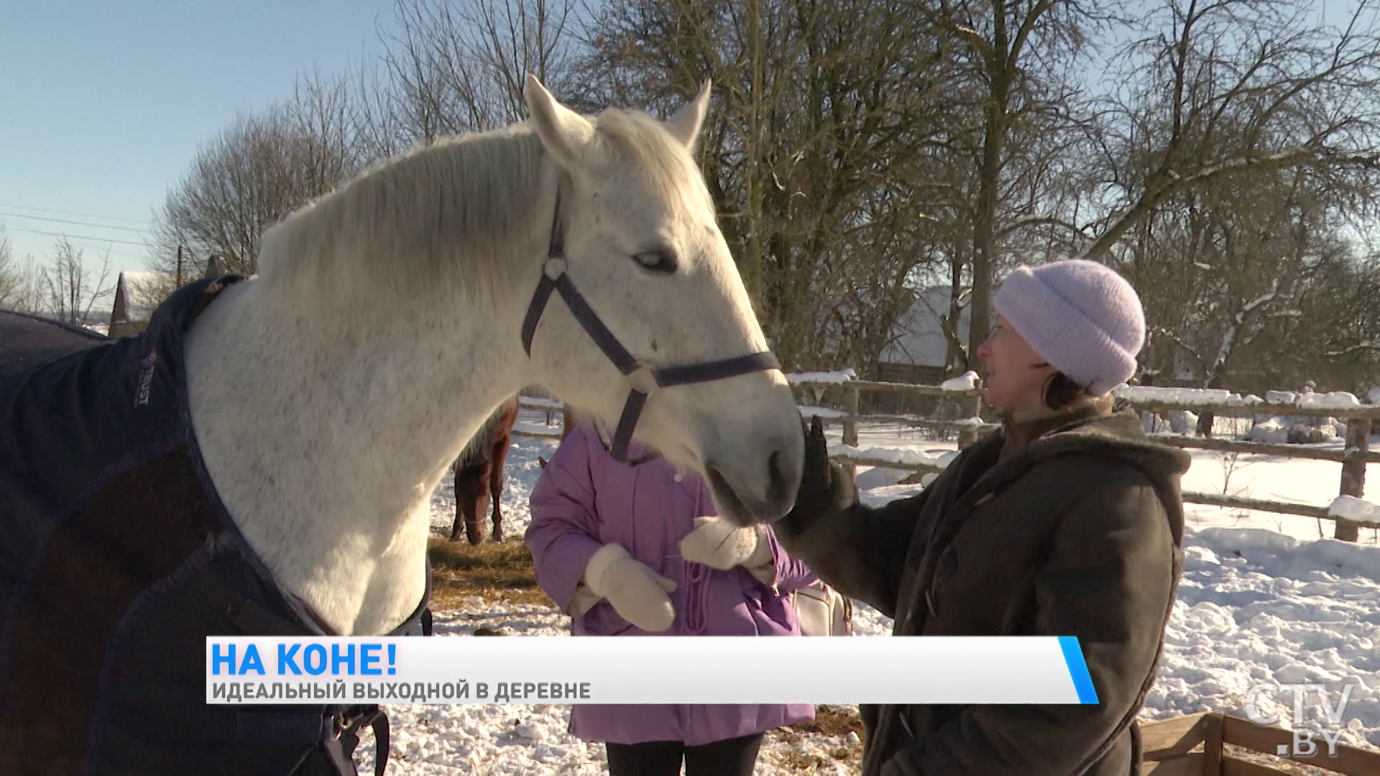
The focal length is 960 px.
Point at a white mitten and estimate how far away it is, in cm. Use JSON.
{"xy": [631, 588], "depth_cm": 163.6}
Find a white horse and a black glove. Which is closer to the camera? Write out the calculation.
White horse: at (451, 343), depth: about 132.6 cm
Black glove: at (819, 481), depth: about 149.1 cm
Comparison: 132.6 < 149.1
Closer: white horse
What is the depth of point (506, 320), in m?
1.35
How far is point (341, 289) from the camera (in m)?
1.30
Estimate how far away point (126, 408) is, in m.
1.26
